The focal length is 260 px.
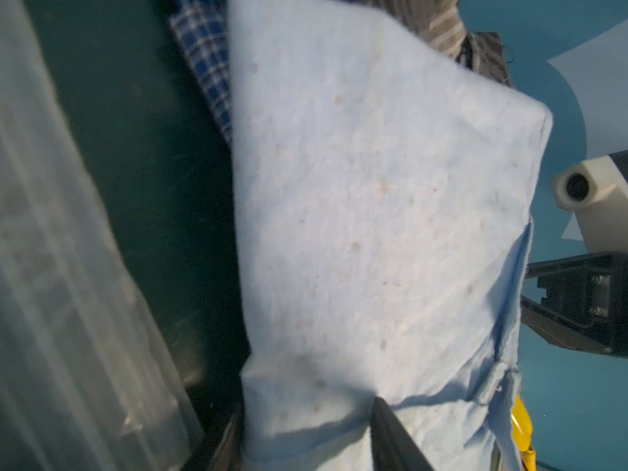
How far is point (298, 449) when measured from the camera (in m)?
0.081

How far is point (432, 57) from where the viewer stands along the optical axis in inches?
3.04

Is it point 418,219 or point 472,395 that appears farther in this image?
point 472,395

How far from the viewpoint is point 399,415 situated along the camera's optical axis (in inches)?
3.98

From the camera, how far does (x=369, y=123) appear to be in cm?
6.8

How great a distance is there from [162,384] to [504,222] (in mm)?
142

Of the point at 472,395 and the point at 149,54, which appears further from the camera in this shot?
the point at 472,395

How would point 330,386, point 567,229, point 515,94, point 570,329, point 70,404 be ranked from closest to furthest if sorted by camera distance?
point 70,404, point 330,386, point 515,94, point 570,329, point 567,229

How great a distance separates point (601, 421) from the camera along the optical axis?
1.560ft

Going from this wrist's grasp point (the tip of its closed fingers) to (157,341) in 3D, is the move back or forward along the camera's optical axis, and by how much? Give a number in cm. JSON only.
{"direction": "back", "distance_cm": 2.1}

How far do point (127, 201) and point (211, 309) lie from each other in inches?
1.51

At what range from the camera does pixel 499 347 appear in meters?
0.134

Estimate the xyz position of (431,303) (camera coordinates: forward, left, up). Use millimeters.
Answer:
(99, -43, -24)

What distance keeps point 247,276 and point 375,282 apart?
0.038 meters

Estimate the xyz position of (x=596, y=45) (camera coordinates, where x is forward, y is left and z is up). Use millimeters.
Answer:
(273, -280, 177)

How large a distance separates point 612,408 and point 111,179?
2.419 ft

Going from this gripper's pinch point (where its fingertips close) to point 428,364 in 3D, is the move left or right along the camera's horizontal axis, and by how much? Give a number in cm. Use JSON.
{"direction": "right", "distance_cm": 4.8}

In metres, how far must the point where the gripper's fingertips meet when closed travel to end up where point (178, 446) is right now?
0.042

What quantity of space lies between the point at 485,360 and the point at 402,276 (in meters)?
0.085

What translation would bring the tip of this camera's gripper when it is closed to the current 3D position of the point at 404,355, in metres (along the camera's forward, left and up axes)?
(0.001, -0.035, 0.011)

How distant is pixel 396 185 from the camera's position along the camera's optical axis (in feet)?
0.251

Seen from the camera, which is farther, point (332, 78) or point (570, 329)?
point (570, 329)

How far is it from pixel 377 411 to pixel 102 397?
0.076m

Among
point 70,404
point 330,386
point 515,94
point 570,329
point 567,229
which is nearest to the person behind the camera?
point 70,404

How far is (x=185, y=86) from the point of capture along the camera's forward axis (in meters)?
0.073

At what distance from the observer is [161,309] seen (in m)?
0.074

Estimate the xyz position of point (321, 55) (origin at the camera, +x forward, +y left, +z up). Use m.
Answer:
(0.060, -0.002, 0.038)
